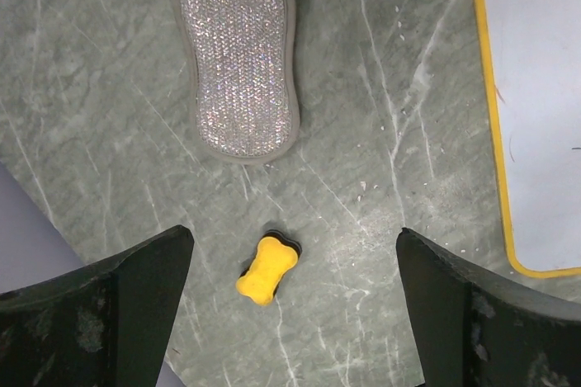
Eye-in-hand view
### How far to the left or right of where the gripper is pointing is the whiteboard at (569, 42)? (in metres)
0.182 m right

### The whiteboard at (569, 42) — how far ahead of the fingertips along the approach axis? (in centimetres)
Roughly 15.0 cm

